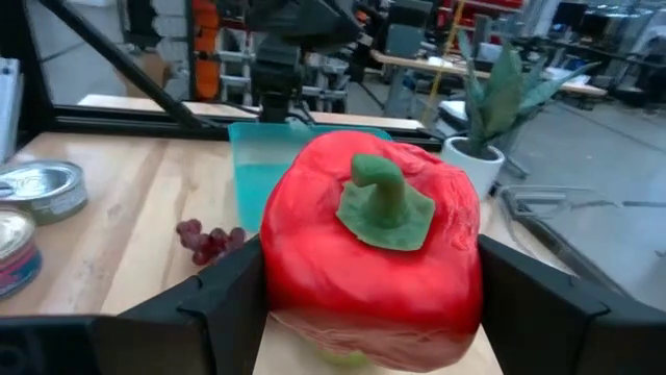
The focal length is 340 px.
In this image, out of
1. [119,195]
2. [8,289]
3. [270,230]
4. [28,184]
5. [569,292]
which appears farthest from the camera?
[119,195]

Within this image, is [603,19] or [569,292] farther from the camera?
[603,19]

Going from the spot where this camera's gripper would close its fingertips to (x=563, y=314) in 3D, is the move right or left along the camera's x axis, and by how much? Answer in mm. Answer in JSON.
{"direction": "right", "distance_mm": 32}

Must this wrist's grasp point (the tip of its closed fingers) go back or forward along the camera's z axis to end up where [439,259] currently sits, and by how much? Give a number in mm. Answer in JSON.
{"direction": "back", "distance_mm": 27}

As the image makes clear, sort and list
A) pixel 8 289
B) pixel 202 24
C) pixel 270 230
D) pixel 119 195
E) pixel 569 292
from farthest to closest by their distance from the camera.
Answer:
pixel 202 24 → pixel 119 195 → pixel 8 289 → pixel 270 230 → pixel 569 292

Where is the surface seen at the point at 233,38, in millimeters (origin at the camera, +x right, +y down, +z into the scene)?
(-673, -998, 2224)

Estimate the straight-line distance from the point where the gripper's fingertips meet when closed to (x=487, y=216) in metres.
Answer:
0.469

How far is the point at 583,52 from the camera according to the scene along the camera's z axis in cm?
412.6

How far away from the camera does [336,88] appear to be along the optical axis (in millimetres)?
2201

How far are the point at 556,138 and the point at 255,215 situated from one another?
4167 millimetres

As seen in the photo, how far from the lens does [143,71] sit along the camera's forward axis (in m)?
0.512

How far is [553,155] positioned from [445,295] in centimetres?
373.3

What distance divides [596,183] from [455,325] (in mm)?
3432

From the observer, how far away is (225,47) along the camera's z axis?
2256 mm

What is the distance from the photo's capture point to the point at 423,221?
0.086m

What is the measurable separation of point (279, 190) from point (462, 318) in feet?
0.184

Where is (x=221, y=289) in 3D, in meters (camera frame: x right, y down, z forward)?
(-0.023, 0.020, 0.068)

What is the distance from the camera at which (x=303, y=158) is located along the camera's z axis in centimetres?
9.9

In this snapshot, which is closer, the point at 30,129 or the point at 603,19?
the point at 30,129

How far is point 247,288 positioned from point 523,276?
63 mm

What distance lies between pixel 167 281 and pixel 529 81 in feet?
1.811

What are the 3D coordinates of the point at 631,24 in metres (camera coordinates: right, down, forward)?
(3.544, -1.958, 3.996)

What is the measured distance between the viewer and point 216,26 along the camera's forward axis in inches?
85.84

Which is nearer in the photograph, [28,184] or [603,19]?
[28,184]

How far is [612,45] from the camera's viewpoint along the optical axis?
162.64 inches

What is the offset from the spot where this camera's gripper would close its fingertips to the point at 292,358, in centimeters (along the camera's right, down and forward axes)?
(-4.5, 12.1, 16.5)

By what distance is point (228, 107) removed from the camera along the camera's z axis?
0.705 meters
